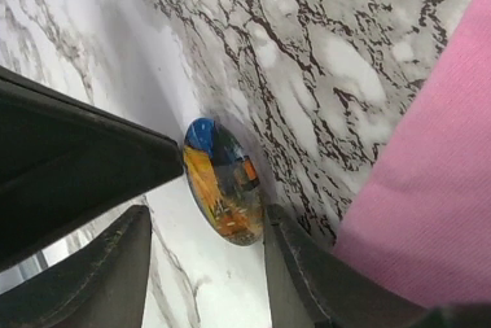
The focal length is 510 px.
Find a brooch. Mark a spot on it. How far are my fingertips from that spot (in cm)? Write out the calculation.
Where the fingertips would meet: at (206, 215), depth ≈ 14.9 cm
Brooch: at (224, 180), depth ≈ 15.3 cm
Forward = object depth - fingertip depth = 15.3 - 14.9 = 0.4 cm
Right of the fingertips ≈ 0.5 cm
Down from the fingertips ≈ -1.0 cm
Straight-line distance = √(forward² + right² + down²) = √(0.4² + 0.5² + (-1.0)²) = 1.2 cm
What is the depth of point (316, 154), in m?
0.133
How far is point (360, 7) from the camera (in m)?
0.112
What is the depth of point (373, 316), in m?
0.069
